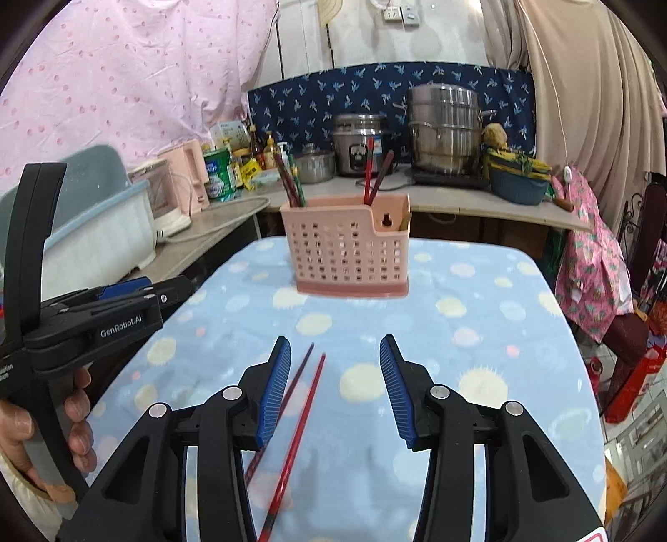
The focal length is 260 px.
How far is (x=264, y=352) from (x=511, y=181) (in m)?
0.815

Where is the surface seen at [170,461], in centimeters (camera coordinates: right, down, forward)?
(-4.6, 5.1, 4.8)

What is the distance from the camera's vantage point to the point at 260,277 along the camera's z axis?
491mm

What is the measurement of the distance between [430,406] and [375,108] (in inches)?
49.69

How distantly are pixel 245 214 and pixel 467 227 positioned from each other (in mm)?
669

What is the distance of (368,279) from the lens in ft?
1.281

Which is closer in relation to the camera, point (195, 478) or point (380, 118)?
point (195, 478)

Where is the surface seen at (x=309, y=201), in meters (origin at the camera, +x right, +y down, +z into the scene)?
(-0.043, -0.129, 0.408)

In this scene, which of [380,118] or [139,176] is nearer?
[139,176]

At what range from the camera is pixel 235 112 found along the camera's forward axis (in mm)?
1066

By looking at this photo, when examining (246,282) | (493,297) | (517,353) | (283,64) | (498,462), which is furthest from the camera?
(283,64)

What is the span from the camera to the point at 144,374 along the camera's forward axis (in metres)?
0.300

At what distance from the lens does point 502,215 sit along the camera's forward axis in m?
0.600

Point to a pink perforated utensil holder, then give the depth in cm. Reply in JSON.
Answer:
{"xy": [346, 254], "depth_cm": 37.5}

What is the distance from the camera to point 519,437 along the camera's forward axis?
4.9cm

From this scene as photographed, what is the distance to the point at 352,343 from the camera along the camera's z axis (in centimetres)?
32.8

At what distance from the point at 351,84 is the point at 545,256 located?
1108 millimetres

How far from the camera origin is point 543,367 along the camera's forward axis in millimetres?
233
